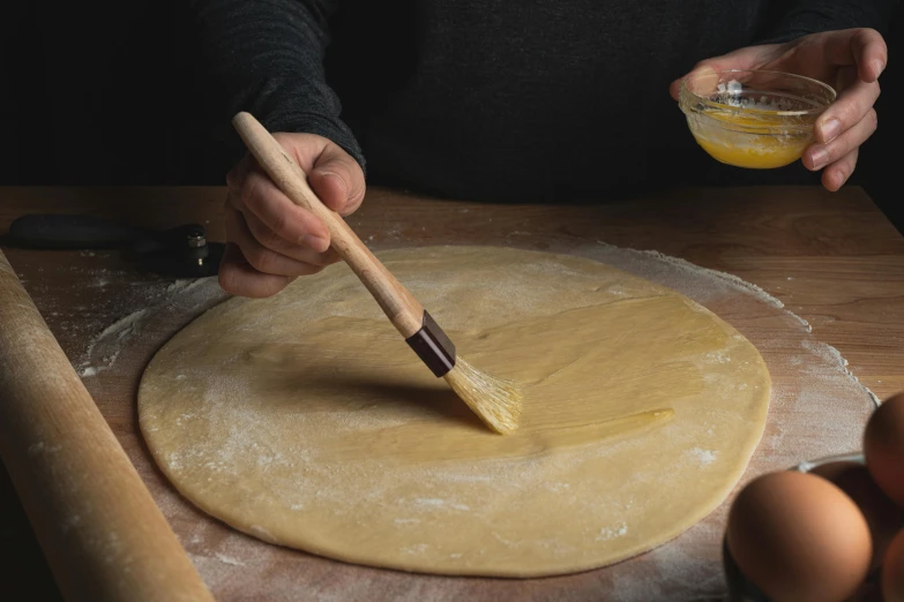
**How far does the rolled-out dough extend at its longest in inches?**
12.9 inches

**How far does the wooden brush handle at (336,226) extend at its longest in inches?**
5.8 inches

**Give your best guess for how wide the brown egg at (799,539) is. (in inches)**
2.0 inches

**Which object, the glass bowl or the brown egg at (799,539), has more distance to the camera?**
the glass bowl

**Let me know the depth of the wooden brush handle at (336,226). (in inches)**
29.2 inches

